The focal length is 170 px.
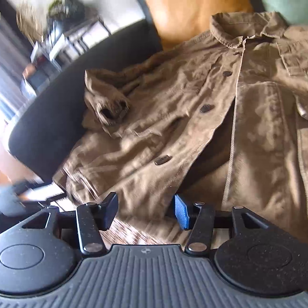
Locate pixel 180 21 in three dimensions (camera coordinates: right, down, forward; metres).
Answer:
(0.094, -0.434, 0.459)

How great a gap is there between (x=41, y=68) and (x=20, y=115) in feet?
3.432

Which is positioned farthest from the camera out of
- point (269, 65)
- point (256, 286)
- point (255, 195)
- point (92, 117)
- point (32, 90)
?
point (32, 90)

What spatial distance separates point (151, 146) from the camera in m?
0.238

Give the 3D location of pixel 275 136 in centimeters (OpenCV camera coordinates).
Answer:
(11.1, -1.6, 13.4)

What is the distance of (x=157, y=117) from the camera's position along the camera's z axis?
0.291 m

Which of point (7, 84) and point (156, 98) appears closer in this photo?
point (156, 98)

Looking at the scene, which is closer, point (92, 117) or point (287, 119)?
point (287, 119)

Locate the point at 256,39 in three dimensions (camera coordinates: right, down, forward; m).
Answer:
(0.253, -0.273, 0.310)

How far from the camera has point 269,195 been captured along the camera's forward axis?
112mm

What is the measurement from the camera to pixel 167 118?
270mm

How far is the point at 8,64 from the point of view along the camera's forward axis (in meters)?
1.128

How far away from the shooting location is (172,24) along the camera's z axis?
0.489m

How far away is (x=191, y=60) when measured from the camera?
0.400m

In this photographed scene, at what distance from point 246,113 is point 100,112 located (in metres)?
0.280

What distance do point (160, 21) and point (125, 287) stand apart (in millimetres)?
697

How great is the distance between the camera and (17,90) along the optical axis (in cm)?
124.8

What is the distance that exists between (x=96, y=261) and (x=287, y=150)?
0.159 m

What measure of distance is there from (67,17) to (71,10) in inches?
3.44

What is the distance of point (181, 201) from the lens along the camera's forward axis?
10.7 cm

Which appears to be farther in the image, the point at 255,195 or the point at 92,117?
the point at 92,117

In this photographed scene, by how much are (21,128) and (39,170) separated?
0.429ft

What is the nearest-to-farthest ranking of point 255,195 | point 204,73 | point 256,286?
1. point 256,286
2. point 255,195
3. point 204,73
